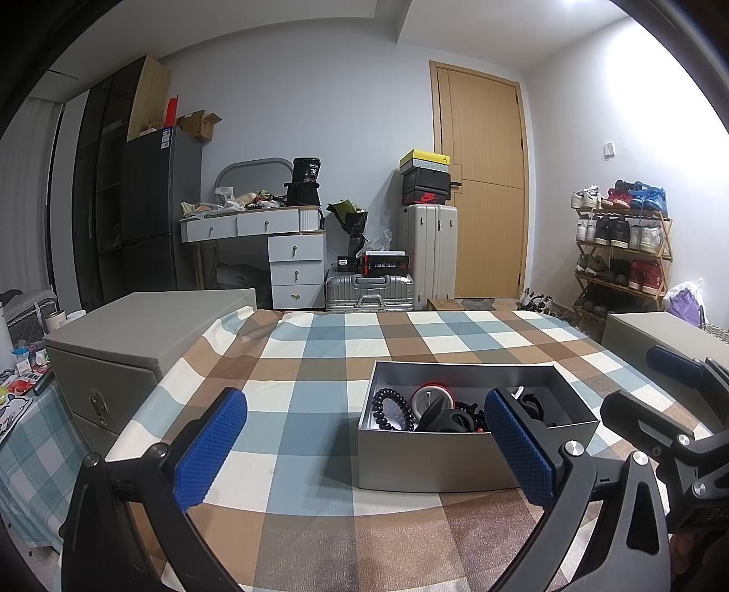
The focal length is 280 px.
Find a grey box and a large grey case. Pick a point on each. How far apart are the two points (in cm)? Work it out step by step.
Grey box: at (396, 461), depth: about 16.9 cm
Large grey case: at (350, 293), depth: about 148.6 cm
Offset across the image: about 22.1 cm
Depth offset = 148.6 - 16.9 = 131.7 cm
Total distance = sqrt(offset across the image^2 + depth offset^2) = sqrt(22.1^2 + 131.7^2) = 133.5 cm
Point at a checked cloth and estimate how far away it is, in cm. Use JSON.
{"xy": [284, 514], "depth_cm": 15.4}
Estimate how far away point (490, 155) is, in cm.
195.4
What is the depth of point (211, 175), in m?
1.80
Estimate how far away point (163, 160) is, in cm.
129.8
